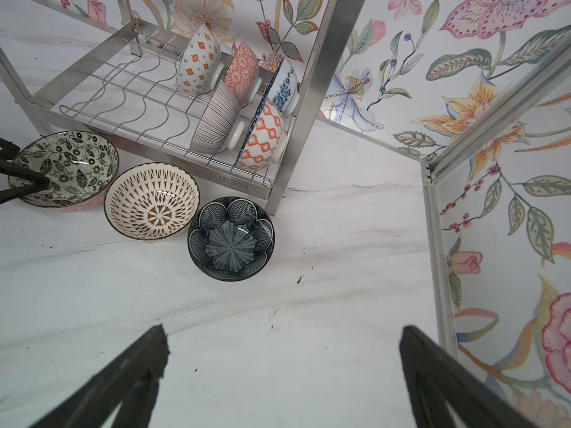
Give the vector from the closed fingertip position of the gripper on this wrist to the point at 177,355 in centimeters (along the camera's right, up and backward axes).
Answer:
(-12.9, -11.5, -19.9)

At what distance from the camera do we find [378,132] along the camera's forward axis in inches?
24.27

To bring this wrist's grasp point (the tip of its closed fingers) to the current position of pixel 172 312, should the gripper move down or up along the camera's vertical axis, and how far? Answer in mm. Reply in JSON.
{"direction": "down", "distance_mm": 73}

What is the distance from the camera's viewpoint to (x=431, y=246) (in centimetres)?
48.7

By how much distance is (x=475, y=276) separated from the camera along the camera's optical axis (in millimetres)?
456

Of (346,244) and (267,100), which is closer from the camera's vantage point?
(267,100)

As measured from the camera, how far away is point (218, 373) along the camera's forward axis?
29.8cm

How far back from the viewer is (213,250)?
0.345 m

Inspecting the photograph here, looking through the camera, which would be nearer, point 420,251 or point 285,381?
point 285,381

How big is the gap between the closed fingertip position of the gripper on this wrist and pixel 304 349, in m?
0.272

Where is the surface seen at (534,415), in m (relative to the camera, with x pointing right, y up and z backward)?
(0.318, -0.240, -0.323)

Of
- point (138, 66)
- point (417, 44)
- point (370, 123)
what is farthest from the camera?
point (370, 123)

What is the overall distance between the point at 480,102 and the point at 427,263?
342 millimetres

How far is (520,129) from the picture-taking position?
0.455m

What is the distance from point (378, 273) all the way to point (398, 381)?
0.142m

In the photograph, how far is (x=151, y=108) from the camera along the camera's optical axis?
458 millimetres

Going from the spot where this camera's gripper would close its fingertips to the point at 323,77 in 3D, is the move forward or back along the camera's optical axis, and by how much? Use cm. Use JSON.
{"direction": "forward", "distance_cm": 12.3}

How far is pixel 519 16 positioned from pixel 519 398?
1.800ft

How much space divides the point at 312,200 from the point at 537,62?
1.524 feet

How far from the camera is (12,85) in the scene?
0.999 ft

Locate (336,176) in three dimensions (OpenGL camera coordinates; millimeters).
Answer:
(106, 75, -500)

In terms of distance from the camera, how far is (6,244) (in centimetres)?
29.9

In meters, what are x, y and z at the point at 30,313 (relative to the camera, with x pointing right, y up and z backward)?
(-0.296, -0.108, -0.277)

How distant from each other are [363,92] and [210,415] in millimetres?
622

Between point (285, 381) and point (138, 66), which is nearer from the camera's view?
point (285, 381)

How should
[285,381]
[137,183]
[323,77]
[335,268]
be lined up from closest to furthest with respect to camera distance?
[323,77] < [285,381] < [137,183] < [335,268]

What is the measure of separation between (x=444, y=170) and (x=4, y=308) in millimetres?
828
